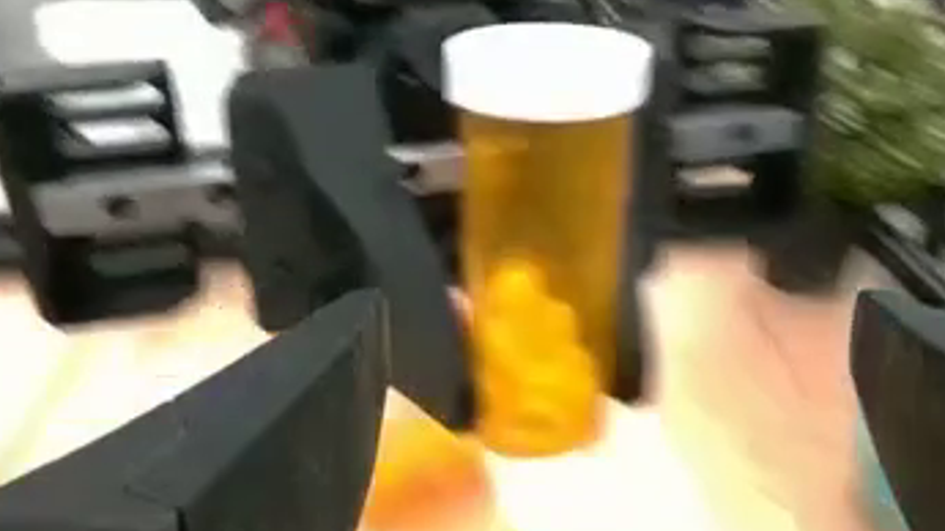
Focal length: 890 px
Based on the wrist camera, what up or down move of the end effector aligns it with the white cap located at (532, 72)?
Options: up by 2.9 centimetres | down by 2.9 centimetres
up by 2.9 centimetres
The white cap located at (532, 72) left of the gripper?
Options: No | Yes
Yes
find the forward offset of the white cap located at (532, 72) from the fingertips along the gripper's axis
1.1 centimetres.
